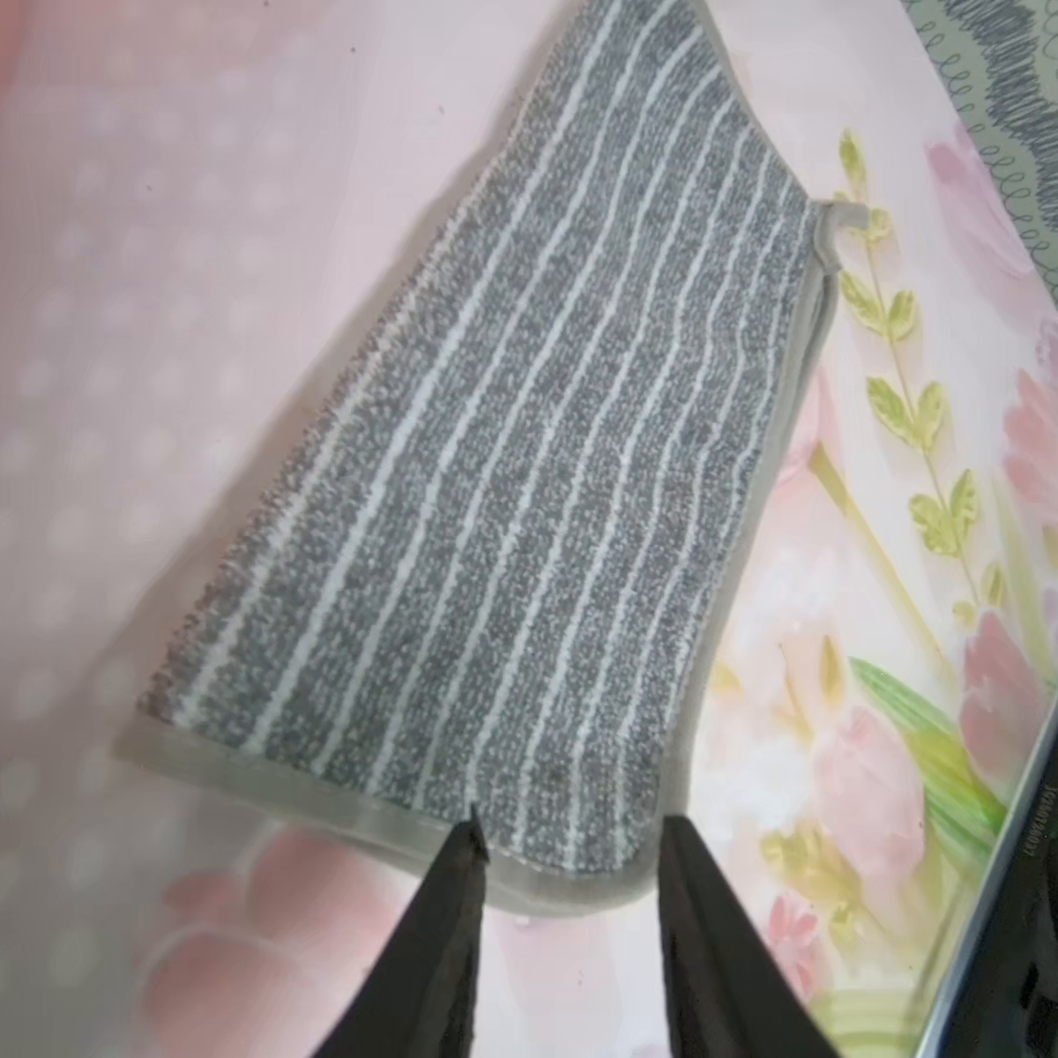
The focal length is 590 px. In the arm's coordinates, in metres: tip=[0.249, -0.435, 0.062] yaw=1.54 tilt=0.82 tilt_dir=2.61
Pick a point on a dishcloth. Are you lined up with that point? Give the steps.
Dishcloth: at (445, 641)
Spot straight below the gripper: (475, 791)
Gap right in the image ~ -0.009 m
Gap up in the image ~ 0.033 m
Image right, in the arm's axes = (cos(yaw), sin(yaw)) = (cos(1.54), sin(1.54)) = (0.031, 1.000)
Image up, in the arm's axes = (-sin(yaw), cos(yaw)) = (-1.000, 0.031)
Move = gap right * image right + gap up * image up = -0.009 * (0.031, 1.000) + 0.033 * (-1.000, 0.031) = (-0.033, -0.008) m
New position = tip + move = (0.249, -0.435) + (-0.033, -0.008) = (0.216, -0.443) m
Length of the move = sqrt((-0.033)**2 + (-0.008)**2) = 0.034 m
Lined up (within 0.02 m)? 0.034 >= 0.02, so no
